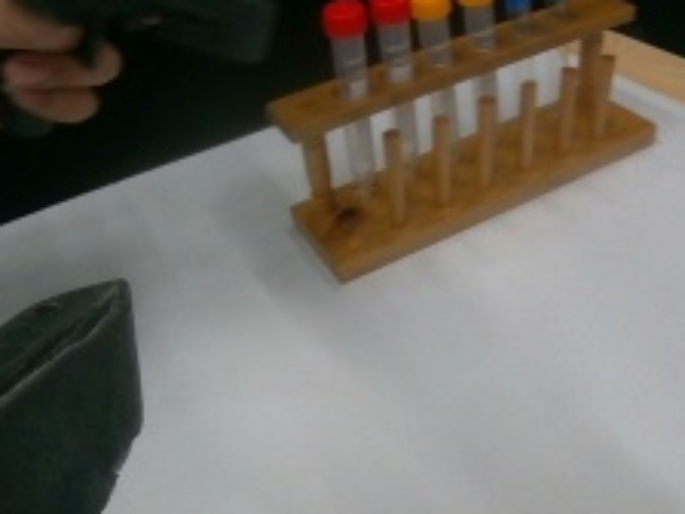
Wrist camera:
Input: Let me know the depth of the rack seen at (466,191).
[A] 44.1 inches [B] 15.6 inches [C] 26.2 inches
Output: B
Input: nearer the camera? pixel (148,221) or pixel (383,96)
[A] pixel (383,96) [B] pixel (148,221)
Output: A
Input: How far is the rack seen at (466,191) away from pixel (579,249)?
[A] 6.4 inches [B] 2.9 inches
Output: B
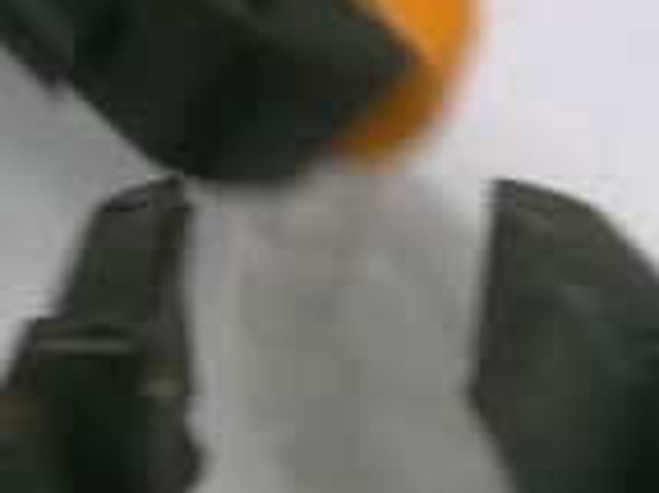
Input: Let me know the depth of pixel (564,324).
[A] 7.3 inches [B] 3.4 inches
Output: B
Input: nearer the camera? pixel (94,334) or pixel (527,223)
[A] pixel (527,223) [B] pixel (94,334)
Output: B
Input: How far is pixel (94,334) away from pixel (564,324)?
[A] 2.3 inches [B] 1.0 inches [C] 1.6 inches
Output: C
